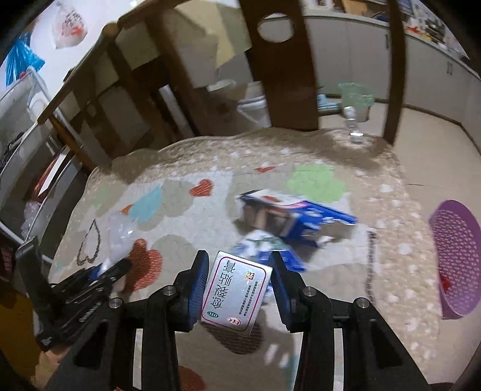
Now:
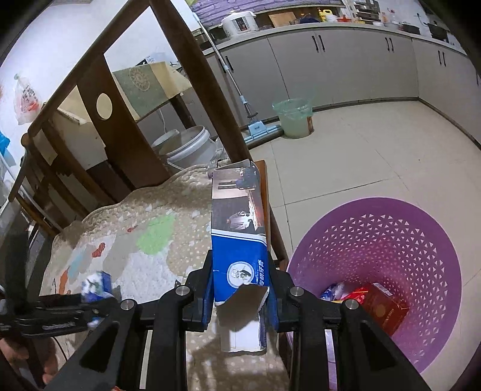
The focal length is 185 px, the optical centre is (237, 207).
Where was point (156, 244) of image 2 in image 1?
[326, 193]
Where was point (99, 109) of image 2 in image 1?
[265, 29]
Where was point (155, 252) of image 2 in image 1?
[329, 201]
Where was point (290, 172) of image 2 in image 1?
hidden
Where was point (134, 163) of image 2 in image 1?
[288, 99]
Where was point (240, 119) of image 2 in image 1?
hidden
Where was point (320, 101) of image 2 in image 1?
[377, 94]
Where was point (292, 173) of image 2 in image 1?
hidden
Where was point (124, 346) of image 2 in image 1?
on the gripper
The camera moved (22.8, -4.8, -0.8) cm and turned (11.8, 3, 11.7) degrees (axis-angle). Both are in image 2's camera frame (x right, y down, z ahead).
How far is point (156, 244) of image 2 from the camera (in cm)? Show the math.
Same point in image 1: (326, 193)
Lens distortion: too large to triangulate
Depth ≈ 25.1 cm
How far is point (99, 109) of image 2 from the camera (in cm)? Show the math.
Same point in image 1: (265, 29)
Lens distortion: too large to triangulate
Depth ≈ 22.7 cm
